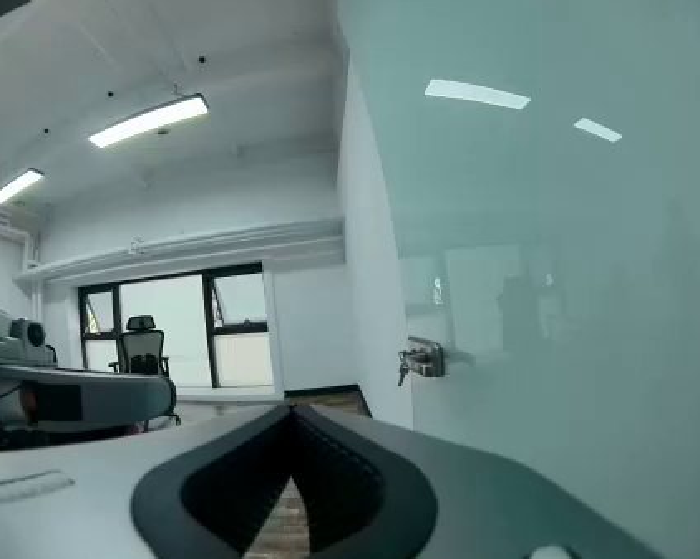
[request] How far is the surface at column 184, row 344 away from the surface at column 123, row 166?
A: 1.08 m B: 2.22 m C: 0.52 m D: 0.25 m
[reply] B
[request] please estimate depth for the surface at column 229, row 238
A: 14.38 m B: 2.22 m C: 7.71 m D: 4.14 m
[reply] B
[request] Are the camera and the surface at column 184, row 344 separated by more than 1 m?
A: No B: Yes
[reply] B
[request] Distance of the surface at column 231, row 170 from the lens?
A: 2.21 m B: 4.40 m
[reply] A
